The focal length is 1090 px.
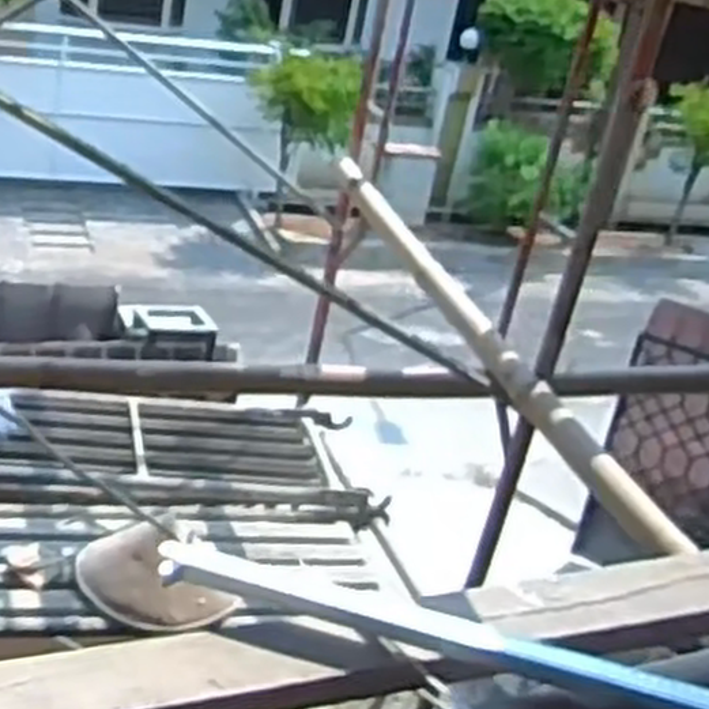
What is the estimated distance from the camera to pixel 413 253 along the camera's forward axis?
2.767 metres

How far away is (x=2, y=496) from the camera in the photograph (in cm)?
275.0

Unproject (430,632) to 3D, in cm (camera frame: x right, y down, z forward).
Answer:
(9.5, 36.7, 145.0)

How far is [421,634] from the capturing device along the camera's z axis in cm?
144.9

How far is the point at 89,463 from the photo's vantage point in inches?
111.45

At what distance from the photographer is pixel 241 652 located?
4.606 ft

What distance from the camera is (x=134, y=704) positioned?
1.308m

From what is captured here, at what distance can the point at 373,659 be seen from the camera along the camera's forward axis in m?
1.485

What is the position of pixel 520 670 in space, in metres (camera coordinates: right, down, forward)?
(0.203, 0.401, 1.410)

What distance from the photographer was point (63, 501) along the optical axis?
111.94 inches

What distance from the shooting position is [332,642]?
4.976ft
